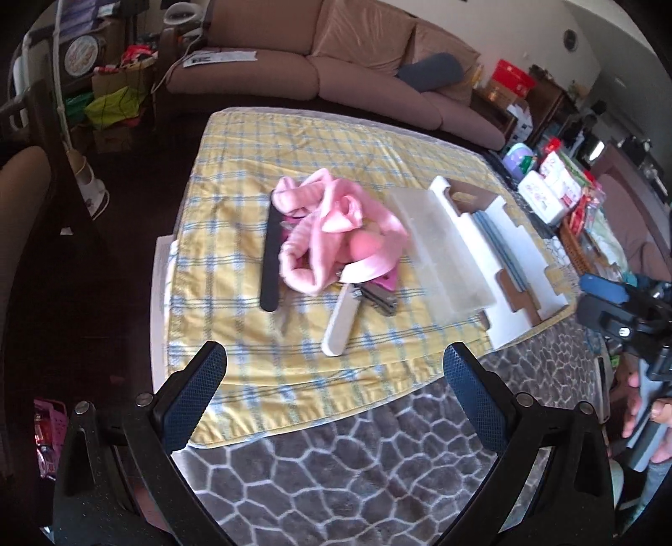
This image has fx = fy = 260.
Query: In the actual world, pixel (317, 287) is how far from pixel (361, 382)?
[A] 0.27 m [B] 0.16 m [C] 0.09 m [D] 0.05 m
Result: [C]
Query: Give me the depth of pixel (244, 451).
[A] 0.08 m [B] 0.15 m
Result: [B]
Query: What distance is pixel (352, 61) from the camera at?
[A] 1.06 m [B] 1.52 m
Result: [A]
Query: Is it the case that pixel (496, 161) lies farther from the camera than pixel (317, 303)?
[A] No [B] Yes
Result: [B]
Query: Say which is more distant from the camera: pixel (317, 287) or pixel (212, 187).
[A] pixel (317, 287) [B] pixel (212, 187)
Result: [B]
